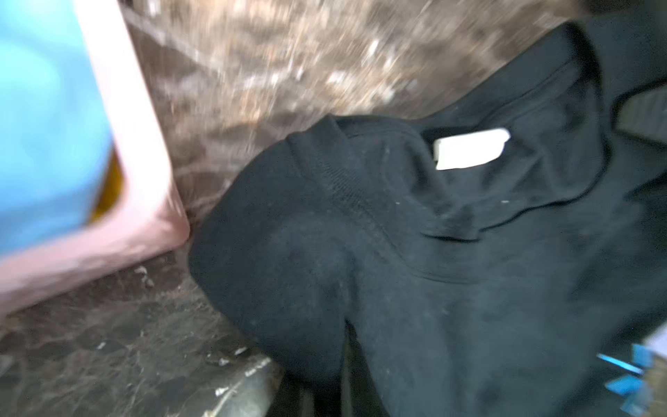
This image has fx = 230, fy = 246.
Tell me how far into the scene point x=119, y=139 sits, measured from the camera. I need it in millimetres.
67mm
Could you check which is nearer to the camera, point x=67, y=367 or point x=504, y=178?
Point x=67, y=367
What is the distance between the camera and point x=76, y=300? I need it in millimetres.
119mm
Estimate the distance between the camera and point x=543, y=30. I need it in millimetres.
317mm
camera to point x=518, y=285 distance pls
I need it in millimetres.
176mm
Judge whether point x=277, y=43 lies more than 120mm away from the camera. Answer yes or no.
Yes
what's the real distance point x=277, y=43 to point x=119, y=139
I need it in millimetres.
159mm
